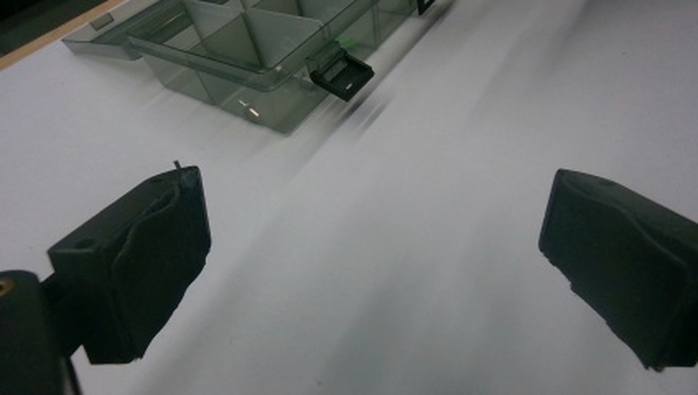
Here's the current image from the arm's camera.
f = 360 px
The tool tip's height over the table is 4.3cm.
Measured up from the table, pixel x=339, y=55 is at 2.8cm.
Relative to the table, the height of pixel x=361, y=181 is 0.0cm.
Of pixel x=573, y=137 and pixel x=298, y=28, pixel x=298, y=28 is higher.
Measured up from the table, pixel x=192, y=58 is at 4.0cm.
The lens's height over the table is 13.3cm.
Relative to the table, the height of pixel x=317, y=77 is 2.6cm.
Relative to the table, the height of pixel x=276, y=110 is 1.9cm.
